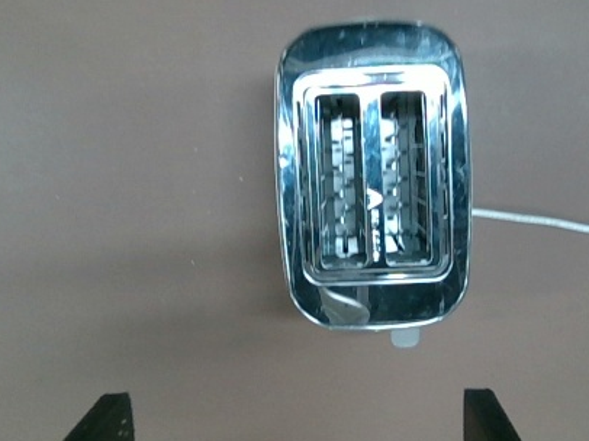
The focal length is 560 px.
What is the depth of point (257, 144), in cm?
62.6
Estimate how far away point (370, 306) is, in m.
0.460
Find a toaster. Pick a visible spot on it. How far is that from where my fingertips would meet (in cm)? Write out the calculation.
Where the fingertips would meet: pixel (298, 401), depth ≈ 16.4 cm
Toaster: pixel (372, 179), depth ≈ 45.1 cm
Forward = object depth - fingertip depth = 45.1 - 16.4 = 28.7 cm
Right of the fingertips ≈ 4.0 cm
Down from the fingertips ≈ -7.4 cm
Total distance = √(forward² + right² + down²) = √(28.7² + 4.0² + (-7.4)²) = 29.9 cm
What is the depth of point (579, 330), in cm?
63.8
